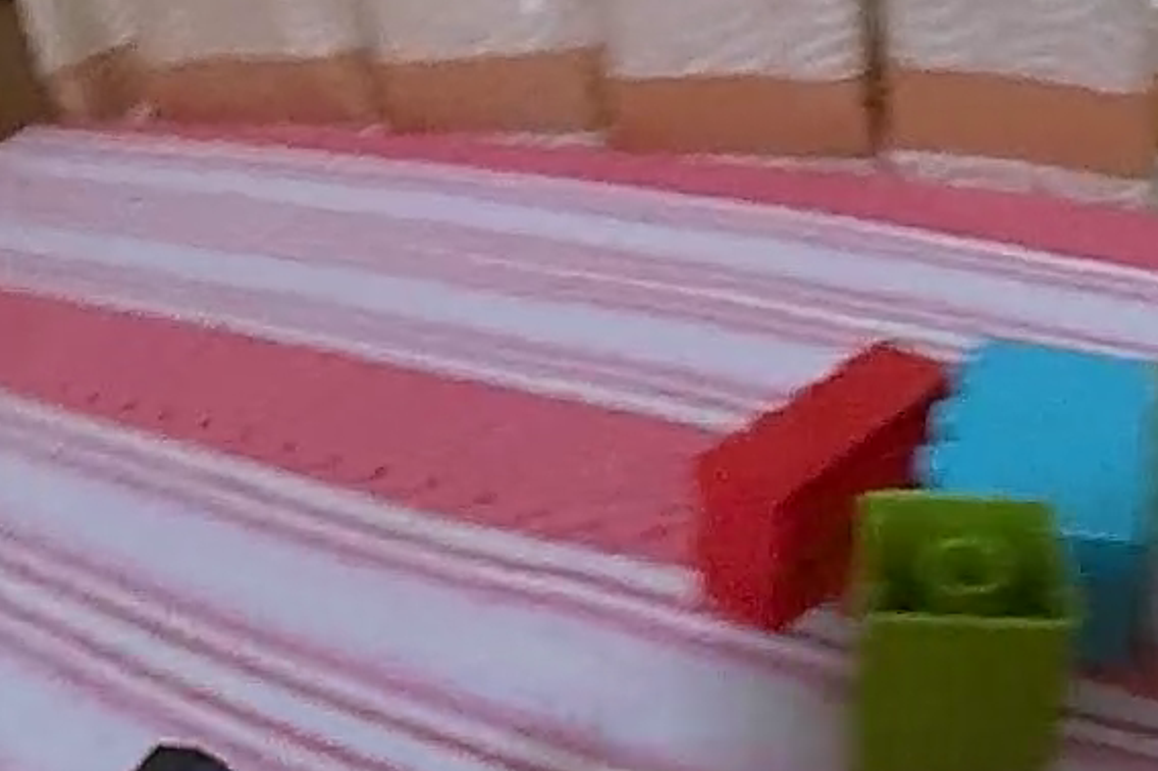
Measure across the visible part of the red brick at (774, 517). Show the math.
Real size ≈ 6.4 cm
Edges: (718, 613), (875, 345)
Size in pixels = sqrt((875 - 718)^2 + (613 - 345)^2) = 311 px
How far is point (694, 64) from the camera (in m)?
0.410
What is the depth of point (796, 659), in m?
0.227
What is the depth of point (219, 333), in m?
0.331
